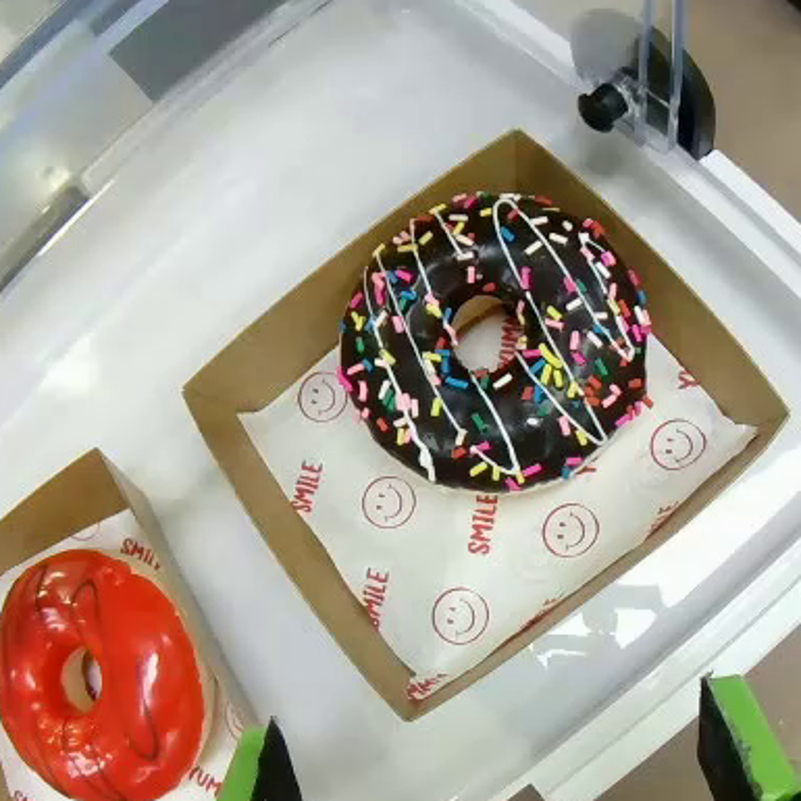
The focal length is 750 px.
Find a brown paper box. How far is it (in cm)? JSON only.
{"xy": [86, 492], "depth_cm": 24.3}
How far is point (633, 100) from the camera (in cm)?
20.7
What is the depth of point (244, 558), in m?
0.253
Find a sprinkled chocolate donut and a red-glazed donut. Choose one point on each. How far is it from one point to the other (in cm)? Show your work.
Sprinkled chocolate donut: pixel (517, 425), depth ~ 21.0 cm
Red-glazed donut: pixel (115, 756), depth ~ 21.3 cm
Difference in the image plane ~ 16.5 cm
Depth difference = 21.3 - 21.0 = 0.3 cm
Total distance = sqrt(difference in the image plane**2 + depth difference**2) = sqrt(16.5**2 + 0.3**2) = 16.5 cm
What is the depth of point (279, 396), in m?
0.249
